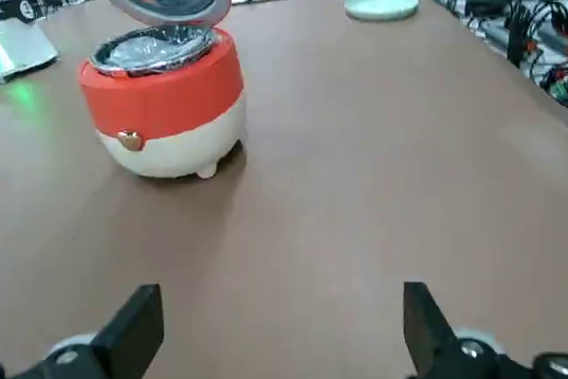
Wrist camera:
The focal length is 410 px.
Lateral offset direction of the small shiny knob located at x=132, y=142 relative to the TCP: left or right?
Left, I think.
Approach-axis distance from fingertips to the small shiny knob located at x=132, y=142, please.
That'd be 280 mm.
